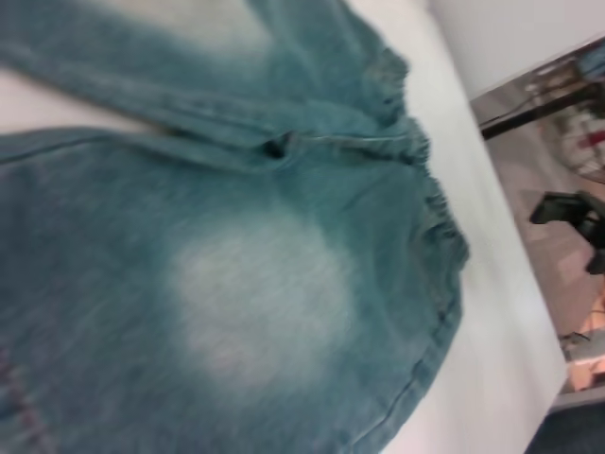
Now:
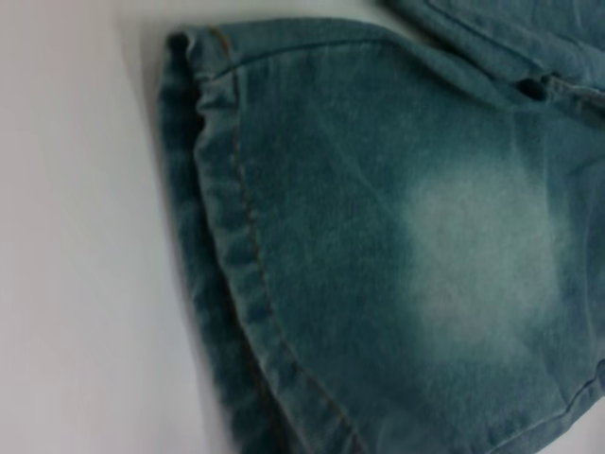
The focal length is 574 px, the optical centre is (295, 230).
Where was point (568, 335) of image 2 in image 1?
[375, 348]
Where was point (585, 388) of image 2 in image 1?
[405, 391]
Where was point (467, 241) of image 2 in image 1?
[247, 290]
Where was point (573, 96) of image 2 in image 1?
[327, 145]
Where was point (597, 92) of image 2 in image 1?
[341, 138]
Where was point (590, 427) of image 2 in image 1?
[424, 426]
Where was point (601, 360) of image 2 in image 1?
[417, 363]
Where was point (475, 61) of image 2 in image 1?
[208, 136]
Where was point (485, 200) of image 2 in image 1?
[257, 250]
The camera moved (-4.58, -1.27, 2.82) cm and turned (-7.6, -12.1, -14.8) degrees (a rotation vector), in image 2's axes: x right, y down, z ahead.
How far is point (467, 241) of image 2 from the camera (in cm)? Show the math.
Match in image 1: (247, 290)
Lens distortion: small
With the camera's turn undone = (247, 290) rotated by (7.6, 12.1, 14.8) degrees = (364, 216)
Shift in x = 364 - 467 = -103 px
Pixels from centre = 364 - 295 = 69 px
Depth = (focal length * move right - pixels from centre * move ahead) / shift = (574 * (-4.58) - 69 * 2.82) / (-103) = (-2628.92 - 194.58) / (-103) = -2823.5 / (-103) = 27.4 cm
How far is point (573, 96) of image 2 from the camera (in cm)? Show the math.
Match in image 1: (327, 145)
Lens distortion: small
With the camera's turn undone = (327, 145) rotated by (7.6, 12.1, 14.8) degrees = (486, 89)
Shift in x = 486 - 573 = -87 px
Pixels from centre = 486 - 295 = 191 px
Depth = (focal length * move right - pixels from centre * move ahead) / shift = (574 * (-4.58) - 191 * 2.82) / (-87) = (-2628.92 - 538.62) / (-87) = -3167.54 / (-87) = 36.4 cm
